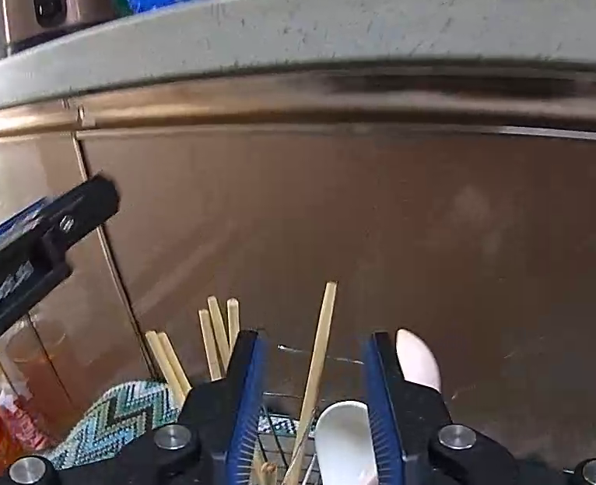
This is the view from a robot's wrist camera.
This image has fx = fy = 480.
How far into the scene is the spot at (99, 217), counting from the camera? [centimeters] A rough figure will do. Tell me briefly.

In camera coordinates, the spot at (99, 217) has a depth of 18 cm.

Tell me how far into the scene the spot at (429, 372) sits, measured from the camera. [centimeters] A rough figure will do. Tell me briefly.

The range from the camera to the spot at (429, 372) is 19 cm.

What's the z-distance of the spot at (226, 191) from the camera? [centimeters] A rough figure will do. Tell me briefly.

The distance from the camera to the spot at (226, 191) is 32 cm.

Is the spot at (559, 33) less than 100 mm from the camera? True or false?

false

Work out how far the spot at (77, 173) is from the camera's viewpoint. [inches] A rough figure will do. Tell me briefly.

The distance from the camera to the spot at (77, 173) is 16 in.

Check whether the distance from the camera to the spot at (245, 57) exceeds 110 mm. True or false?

true

